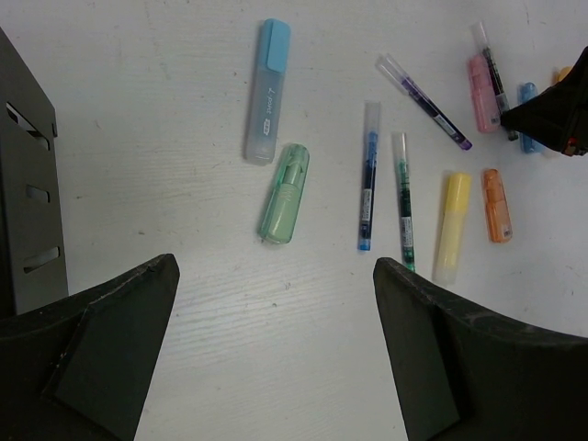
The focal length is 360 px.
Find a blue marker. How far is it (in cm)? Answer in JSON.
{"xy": [372, 107], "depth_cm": 34.7}
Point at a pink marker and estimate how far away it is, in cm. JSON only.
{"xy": [480, 82], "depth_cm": 39.7}
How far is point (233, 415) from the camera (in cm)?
29.3
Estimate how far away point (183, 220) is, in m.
0.276
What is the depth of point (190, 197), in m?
0.278
